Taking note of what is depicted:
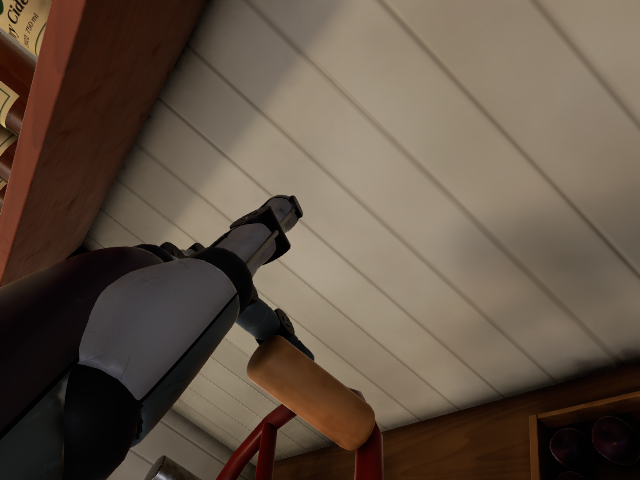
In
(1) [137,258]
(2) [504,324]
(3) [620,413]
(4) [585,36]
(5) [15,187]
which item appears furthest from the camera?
(2) [504,324]

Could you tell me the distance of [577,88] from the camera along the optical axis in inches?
15.75

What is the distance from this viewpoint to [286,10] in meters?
0.440

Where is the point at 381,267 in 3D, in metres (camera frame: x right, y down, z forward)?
(0.085, 0.038, 0.611)

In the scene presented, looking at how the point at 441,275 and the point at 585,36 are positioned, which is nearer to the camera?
the point at 585,36

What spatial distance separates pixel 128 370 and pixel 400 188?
0.471m

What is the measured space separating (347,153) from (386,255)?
0.156 meters

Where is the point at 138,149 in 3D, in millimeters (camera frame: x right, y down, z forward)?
(-256, -128, 621)

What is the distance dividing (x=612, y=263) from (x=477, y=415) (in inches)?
13.55

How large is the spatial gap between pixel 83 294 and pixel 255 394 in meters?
0.934

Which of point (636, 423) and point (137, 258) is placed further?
point (636, 423)

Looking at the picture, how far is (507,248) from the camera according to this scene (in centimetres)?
52.7

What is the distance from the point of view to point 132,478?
1.024 metres

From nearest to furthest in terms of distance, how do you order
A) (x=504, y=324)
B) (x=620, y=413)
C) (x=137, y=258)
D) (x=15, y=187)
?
(x=137, y=258) < (x=15, y=187) < (x=620, y=413) < (x=504, y=324)

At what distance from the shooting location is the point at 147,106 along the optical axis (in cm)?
54.4

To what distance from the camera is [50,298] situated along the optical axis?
81 millimetres

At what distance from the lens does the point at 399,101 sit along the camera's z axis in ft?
1.508

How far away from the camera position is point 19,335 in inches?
2.74

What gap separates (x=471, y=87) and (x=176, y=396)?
0.422 m

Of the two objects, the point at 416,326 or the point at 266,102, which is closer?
the point at 266,102

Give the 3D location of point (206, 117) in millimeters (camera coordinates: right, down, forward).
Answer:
(-142, -153, 550)

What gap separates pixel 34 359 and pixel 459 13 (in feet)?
1.404

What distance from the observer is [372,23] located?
0.422 meters
